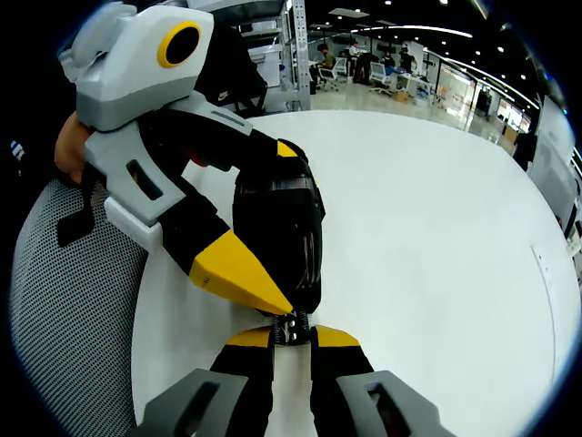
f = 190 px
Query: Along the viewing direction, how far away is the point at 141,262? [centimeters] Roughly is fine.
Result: approximately 19cm
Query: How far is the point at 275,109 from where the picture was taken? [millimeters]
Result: approximately 944mm
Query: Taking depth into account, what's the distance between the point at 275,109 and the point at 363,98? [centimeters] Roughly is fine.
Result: approximately 281cm
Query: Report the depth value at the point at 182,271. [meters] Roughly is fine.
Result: approximately 0.16m
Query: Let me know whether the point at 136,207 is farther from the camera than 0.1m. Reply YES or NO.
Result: NO
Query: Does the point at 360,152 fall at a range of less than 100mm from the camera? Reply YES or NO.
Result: NO
